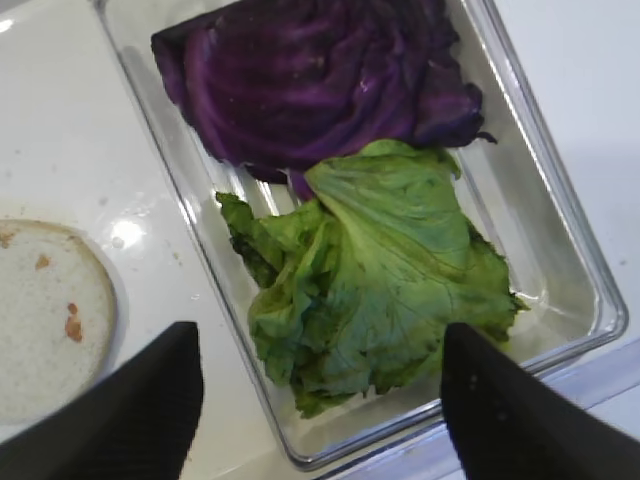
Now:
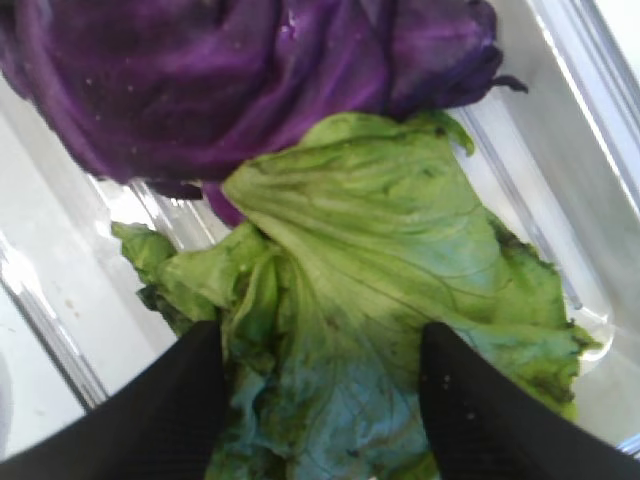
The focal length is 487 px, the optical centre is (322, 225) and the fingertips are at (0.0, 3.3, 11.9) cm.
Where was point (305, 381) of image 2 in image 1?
[341, 300]
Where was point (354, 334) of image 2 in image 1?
[374, 276]
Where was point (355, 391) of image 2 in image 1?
[370, 312]
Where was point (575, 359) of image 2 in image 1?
[512, 315]
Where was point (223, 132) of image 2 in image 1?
[312, 140]
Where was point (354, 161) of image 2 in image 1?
[388, 168]
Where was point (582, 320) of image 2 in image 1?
[520, 296]
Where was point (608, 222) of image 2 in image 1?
[542, 233]
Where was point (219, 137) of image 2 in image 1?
[309, 143]
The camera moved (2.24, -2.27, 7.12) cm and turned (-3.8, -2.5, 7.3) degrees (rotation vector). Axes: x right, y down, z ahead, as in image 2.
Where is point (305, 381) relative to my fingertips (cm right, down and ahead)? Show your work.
Match in image 1: (341, 300)
Lens distortion: small
Without the rotation = (341, 300) rotated by (3.8, 2.5, -7.3) degrees = (369, 263)
Shift in y = 263 - 381 = -118 px
Pixels from centre = 263 - 225 = 38 px
Depth = (focal length × move down - pixels from centre × move ahead) / shift = (487 × (-2.27) - 38 × 7.12) / (-118) = (-1105.49 - 270.56) / (-118) = -1376.05 / (-118) = 11.7 cm
Right of the camera = (x - centre x) × depth / focal length = (305 - 322) × 11.7 / 487 = -0.4 cm
Down from the camera = (y - centre y) × depth / focal length = (381 - 225) × 11.7 / 487 = 3.7 cm
Offset = (right, down, depth) - fingertips = (-0.4, 3.7, 11.7) - (0.0, 3.3, 11.9) = (-0.4, 0.4, -0.2) cm
Between the fingers? yes
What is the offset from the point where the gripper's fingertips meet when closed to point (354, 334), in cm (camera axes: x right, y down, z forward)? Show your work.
Match in image 1: (374, 276)
Lens distortion: small
Without the rotation = (374, 276) rotated by (3.8, 2.5, -7.3) degrees = (399, 235)
Shift in y = 235 - 334 = -99 px
Pixels from centre = 235 - 225 = 10 px
Depth = (focal length × move down - pixels from centre × move ahead) / shift = (487 × (-2.27) - 10 × 7.12) / (-99) = (-1105.49 - 71.2) / (-99) = -1176.69 / (-99) = 11.9 cm
Right of the camera = (x - centre x) × depth / focal length = (354 - 322) × 11.9 / 487 = 0.8 cm
Down from the camera = (y - centre y) × depth / focal length = (334 - 225) × 11.9 / 487 = 2.7 cm
Offset = (right, down, depth) - fingertips = (0.8, 2.7, 11.9) - (0.0, 3.3, 11.9) = (0.8, -0.6, 0.0) cm
Between the fingers? yes
